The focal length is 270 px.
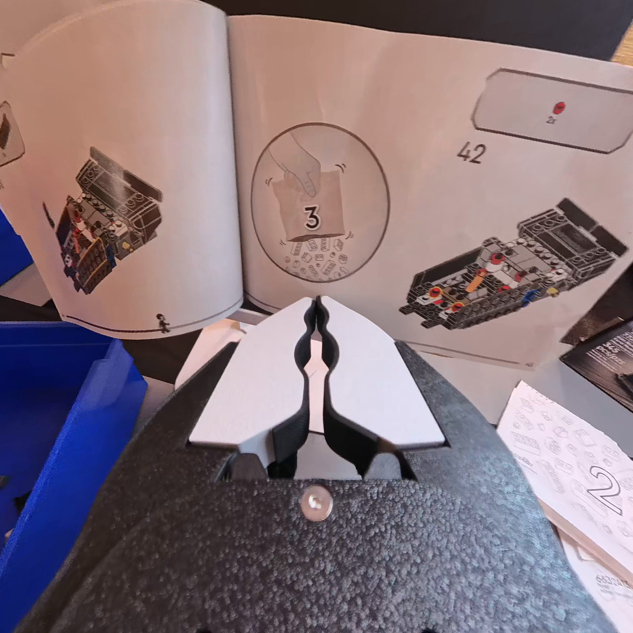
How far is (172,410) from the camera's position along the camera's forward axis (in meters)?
0.071

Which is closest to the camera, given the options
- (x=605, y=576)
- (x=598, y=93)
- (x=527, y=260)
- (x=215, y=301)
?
(x=598, y=93)

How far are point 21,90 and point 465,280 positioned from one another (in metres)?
0.219

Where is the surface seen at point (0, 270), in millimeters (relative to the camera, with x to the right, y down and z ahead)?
(-426, -62, 358)

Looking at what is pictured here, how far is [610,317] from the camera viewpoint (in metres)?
0.319

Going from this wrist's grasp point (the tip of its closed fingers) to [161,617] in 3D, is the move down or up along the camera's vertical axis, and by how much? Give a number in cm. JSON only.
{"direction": "down", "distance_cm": 5.1}

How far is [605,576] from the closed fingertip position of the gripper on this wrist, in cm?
33.4

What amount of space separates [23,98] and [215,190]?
0.307ft

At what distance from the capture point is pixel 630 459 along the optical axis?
0.905ft

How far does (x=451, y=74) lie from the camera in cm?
9.2

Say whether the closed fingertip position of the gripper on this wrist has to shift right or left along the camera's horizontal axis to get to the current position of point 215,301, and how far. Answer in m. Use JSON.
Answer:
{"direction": "left", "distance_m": 0.055}

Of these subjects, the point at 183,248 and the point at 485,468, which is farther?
the point at 183,248

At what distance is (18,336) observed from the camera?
0.734 ft

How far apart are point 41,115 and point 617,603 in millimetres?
484

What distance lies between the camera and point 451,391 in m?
0.077

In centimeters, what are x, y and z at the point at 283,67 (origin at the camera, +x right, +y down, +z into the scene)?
(-1.3, -9.7, 10.4)

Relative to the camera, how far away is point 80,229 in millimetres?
131

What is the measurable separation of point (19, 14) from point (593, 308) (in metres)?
0.517

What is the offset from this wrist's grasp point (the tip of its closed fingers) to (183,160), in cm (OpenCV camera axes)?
(-5.6, -5.7, -3.2)

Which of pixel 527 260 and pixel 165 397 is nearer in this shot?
pixel 527 260

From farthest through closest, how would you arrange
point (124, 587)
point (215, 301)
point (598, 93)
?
point (215, 301), point (598, 93), point (124, 587)

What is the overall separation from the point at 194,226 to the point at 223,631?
0.424 ft

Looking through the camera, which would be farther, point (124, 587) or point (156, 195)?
point (156, 195)

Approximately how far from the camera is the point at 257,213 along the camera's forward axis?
0.134 meters

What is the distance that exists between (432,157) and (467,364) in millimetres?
308

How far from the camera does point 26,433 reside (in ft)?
0.846

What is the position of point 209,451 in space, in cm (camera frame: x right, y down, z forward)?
(-2.5, 3.2, 6.2)
